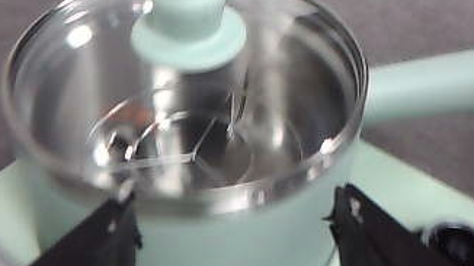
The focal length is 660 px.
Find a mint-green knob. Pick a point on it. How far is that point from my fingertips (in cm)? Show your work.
Where the fingertips would meet: at (241, 208), depth ≈ 12.3 cm
Mint-green knob: at (188, 34), depth ≈ 27.3 cm
Forward = object depth - fingertip depth = 27.3 - 12.3 = 15.0 cm
Right of the fingertips ≈ -2.1 cm
Down from the fingertips ≈ -3.6 cm
Straight-line distance = sqrt(forward^2 + right^2 + down^2) = sqrt(15.0^2 + (-2.1)^2 + (-3.6)^2) = 15.6 cm
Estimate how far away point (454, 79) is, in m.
0.34
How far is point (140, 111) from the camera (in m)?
0.29
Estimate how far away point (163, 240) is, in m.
0.24
